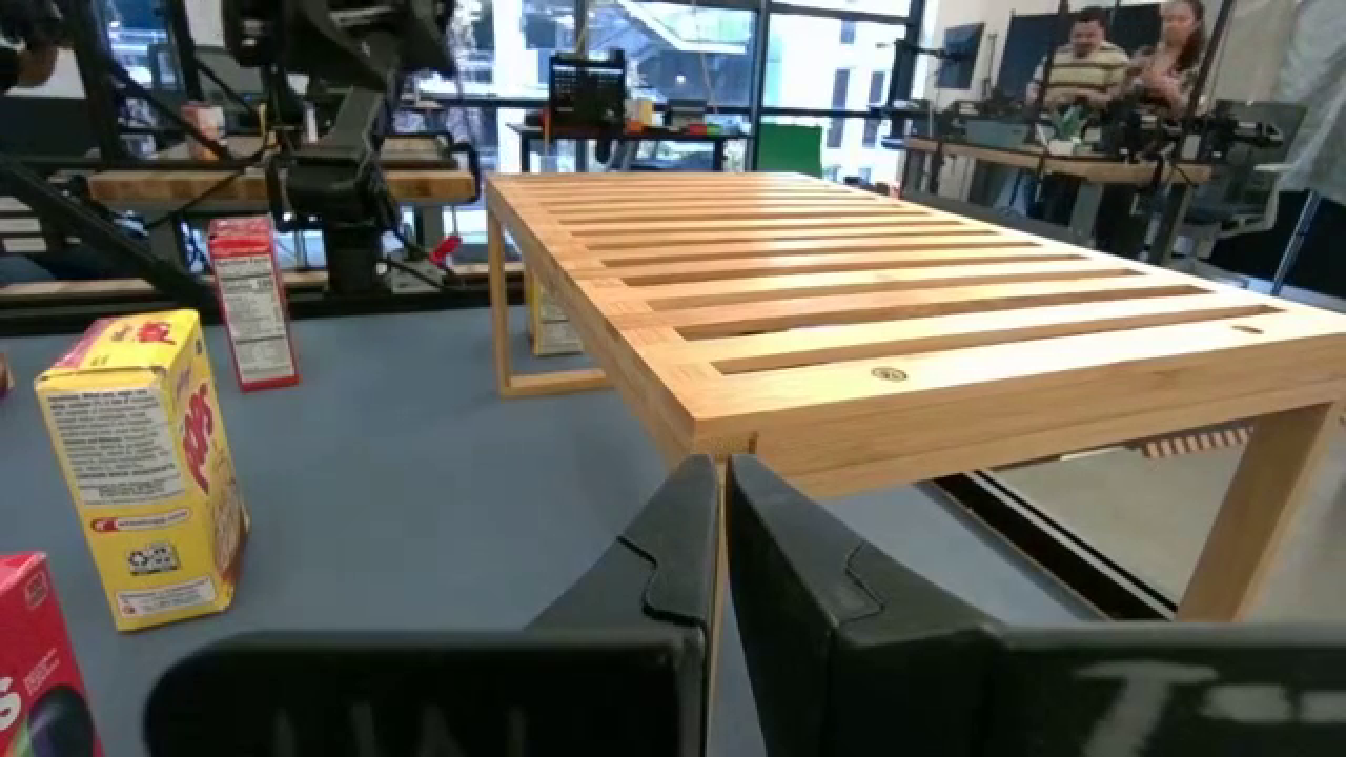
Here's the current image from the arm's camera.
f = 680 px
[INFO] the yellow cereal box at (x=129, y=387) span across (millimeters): 73
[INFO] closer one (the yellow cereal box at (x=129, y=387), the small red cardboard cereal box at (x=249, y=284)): yellow cereal box
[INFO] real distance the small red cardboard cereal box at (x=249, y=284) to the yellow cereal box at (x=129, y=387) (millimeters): 280
